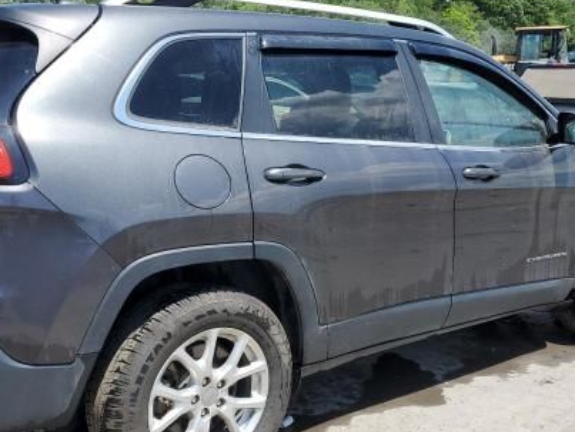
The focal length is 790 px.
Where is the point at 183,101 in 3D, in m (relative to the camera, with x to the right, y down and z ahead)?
(-0.39, -0.43, 2.94)

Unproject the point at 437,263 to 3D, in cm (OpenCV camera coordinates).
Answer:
(71, 22, 374)

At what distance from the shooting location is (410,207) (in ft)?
11.7

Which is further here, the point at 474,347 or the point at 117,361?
the point at 474,347

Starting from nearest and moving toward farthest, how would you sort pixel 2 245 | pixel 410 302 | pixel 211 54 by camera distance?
pixel 2 245 < pixel 211 54 < pixel 410 302

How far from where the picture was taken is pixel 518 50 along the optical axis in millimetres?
33934

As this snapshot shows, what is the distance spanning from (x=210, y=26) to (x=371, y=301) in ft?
4.49

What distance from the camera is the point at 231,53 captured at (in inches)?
123

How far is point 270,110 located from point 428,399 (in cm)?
182

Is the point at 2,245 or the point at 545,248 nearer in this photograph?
the point at 2,245

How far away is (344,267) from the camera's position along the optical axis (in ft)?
10.9

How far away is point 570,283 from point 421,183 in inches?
58.9

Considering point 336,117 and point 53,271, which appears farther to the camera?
point 336,117

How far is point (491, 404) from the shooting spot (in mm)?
4003

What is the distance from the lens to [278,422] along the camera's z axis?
319 cm

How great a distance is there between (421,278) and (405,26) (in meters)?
1.33

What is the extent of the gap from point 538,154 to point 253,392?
2.15 metres

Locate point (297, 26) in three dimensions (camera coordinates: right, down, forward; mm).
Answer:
(42, -817, 3406)

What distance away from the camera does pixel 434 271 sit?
3.74 meters

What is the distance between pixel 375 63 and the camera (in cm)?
366

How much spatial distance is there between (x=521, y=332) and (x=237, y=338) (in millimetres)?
2790

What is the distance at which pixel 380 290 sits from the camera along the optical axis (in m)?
3.51

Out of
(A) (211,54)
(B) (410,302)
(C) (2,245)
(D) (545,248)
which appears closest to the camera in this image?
(C) (2,245)
